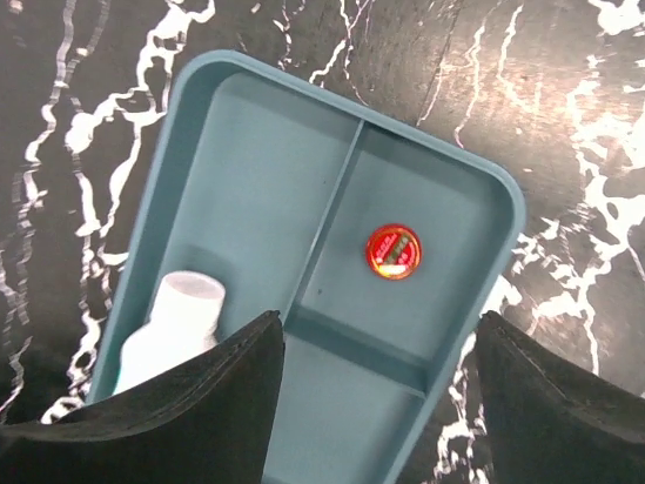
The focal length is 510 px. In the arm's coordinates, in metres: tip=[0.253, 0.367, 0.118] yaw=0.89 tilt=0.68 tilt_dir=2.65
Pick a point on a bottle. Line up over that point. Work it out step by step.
Bottle: at (174, 338)
Going straight down, the gripper lands at: (406, 258)
Gap right in the image ≈ -0.104 m
Gap up in the image ≈ -0.035 m
Image right, in the arm's axes = (cos(yaw), sin(yaw)) = (cos(0.89), sin(0.89)) = (0.629, 0.777)
Image up, in the arm's axes = (-sin(yaw), cos(yaw)) = (-0.777, 0.629)
Move = gap right × image right + gap up × image up = -0.104 × (0.629, 0.777) + (-0.035) × (-0.777, 0.629) = (-0.038, -0.103) m
Target = tip + move = (0.253, 0.367) + (-0.038, -0.103) = (0.215, 0.264) m
Distance to move = √((-0.038)² + (-0.103)²) = 0.110 m
Already lined up (within 0.02 m)? 0.110 ≥ 0.02, so no
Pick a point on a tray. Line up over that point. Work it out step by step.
Tray: at (289, 169)
Going straight down, the gripper lands at: (406, 258)
Gap right in the image ≈ -0.056 m
Gap up in the image ≈ 0.041 m
Image right, in the arm's axes = (cos(yaw), sin(yaw)) = (cos(0.89), sin(0.89)) = (0.629, 0.777)
Image up, in the arm's axes = (-sin(yaw), cos(yaw)) = (-0.777, 0.629)
Move = gap right × image right + gap up × image up = -0.056 × (0.629, 0.777) + 0.041 × (-0.777, 0.629) = (-0.067, -0.018) m
Target = tip + move = (0.253, 0.367) + (-0.067, -0.018) = (0.186, 0.349) m
Distance to move = √((-0.067)² + (-0.018)²) = 0.069 m
Already lined up (within 0.02 m)? 0.069 ≥ 0.02, so no
